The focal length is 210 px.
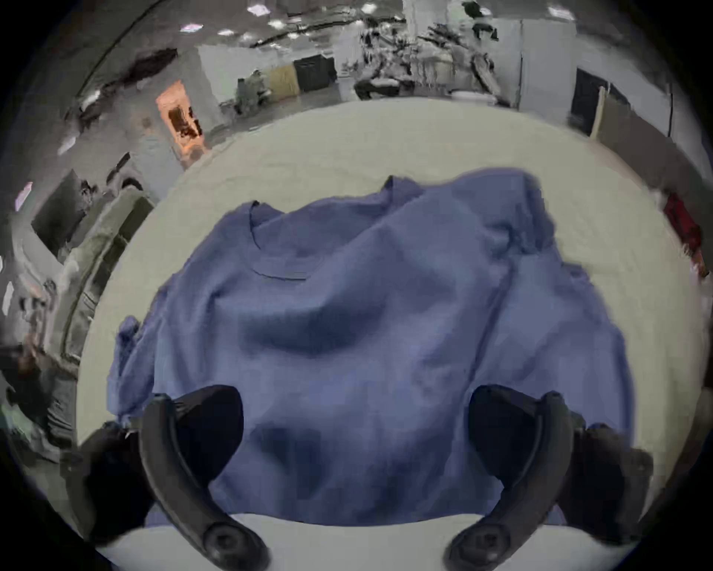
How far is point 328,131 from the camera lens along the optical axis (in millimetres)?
342

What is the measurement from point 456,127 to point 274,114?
499.6 cm

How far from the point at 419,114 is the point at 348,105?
287 millimetres

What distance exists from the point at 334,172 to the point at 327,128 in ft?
0.79

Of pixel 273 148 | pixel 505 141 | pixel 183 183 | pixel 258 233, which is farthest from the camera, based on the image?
pixel 183 183

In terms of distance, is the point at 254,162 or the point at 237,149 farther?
the point at 237,149

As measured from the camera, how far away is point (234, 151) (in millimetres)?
425

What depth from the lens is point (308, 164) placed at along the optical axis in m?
0.25

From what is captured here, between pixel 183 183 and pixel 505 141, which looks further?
pixel 183 183

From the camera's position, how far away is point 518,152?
0.23 meters

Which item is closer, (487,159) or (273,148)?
(487,159)

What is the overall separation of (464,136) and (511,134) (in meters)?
0.15

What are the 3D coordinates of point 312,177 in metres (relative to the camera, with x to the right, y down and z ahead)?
(-0.054, -0.131, 0.229)

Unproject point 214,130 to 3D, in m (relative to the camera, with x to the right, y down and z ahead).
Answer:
(-4.132, -4.522, 4.064)

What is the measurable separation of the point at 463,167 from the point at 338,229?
0.17 metres

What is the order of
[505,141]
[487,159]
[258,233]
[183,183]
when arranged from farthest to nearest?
[183,183]
[505,141]
[487,159]
[258,233]

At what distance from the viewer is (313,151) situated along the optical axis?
0.28 m

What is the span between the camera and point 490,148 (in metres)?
0.24

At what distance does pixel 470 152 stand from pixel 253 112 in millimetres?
6570

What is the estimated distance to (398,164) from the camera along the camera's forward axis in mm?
218

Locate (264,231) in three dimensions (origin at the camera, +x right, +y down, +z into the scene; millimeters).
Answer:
(-80, -48, 170)

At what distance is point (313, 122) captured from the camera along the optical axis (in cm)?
42.7

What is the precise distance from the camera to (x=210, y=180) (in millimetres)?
331
